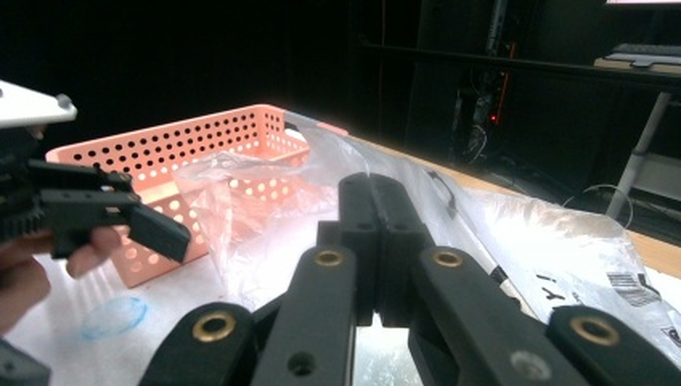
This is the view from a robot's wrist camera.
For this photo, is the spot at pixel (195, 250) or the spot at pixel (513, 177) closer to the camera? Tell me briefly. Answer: The spot at pixel (195, 250), it seems.
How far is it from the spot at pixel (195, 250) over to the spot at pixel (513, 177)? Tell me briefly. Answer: Somewhere around 1.92 m.
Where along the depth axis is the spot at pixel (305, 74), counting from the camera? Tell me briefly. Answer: 1.35 m or so.
